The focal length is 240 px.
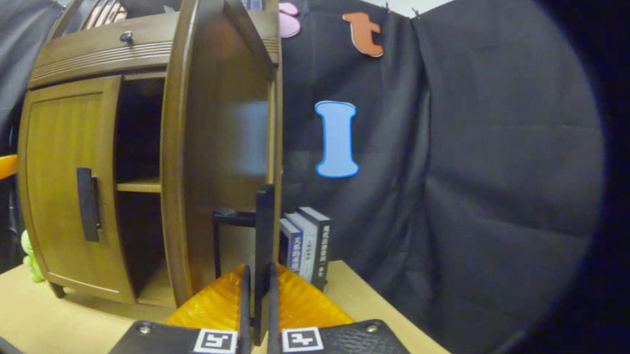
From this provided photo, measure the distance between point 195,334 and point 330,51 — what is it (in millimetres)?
1044

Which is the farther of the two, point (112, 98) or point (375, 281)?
point (375, 281)

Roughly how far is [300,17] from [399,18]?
62.1 centimetres

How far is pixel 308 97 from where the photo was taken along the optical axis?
0.843m

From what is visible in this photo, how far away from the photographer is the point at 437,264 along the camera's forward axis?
86.4 cm

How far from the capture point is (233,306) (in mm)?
85

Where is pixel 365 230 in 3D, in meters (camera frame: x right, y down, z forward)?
(0.217, 0.249, 0.934)

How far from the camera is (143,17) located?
0.863 feet

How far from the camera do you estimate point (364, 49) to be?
90.0 cm

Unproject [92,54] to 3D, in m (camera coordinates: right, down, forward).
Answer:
(-0.405, -0.277, 0.227)

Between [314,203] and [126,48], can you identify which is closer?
[126,48]

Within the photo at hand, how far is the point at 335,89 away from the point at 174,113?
2.808 ft

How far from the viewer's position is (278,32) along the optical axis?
37.1 cm

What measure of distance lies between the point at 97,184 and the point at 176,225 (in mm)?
304

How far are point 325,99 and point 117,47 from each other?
73.2 centimetres

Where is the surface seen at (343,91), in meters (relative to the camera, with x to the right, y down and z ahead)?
(0.127, -0.381, 0.880)

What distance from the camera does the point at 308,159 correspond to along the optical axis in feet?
2.825

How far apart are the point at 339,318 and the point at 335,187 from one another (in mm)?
812

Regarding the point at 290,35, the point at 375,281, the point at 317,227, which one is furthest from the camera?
the point at 375,281

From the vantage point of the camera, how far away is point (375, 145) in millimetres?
923

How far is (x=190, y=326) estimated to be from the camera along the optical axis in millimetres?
64

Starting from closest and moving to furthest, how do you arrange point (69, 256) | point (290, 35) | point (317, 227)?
point (69, 256) < point (317, 227) < point (290, 35)

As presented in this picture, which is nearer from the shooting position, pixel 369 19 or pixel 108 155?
pixel 108 155
